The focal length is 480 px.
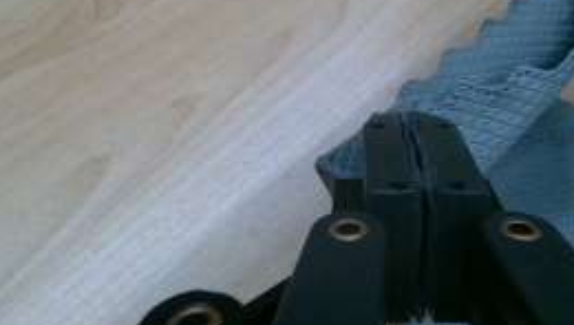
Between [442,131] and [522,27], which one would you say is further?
[522,27]

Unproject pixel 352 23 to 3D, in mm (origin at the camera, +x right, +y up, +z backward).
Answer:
(28, 60, -201)

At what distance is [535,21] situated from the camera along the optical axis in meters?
0.123

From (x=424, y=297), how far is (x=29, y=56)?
0.178 metres

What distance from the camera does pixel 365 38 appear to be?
197 millimetres

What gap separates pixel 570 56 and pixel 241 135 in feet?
0.369

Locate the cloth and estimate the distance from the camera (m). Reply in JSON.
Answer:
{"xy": [508, 96], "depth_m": 0.113}

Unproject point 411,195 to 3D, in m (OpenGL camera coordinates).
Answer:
(0.020, -0.005, -0.077)

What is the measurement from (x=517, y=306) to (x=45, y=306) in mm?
143

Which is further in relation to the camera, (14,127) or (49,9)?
(49,9)

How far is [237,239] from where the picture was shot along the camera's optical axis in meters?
0.164

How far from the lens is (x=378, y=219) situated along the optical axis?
0.242 ft

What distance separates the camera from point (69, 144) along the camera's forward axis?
17.9 cm

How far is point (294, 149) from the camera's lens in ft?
0.579

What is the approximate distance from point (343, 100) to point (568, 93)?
0.095 m

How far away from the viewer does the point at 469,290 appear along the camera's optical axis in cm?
7.5

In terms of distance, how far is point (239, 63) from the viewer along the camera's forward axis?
0.192 metres

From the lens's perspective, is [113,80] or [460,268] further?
[113,80]
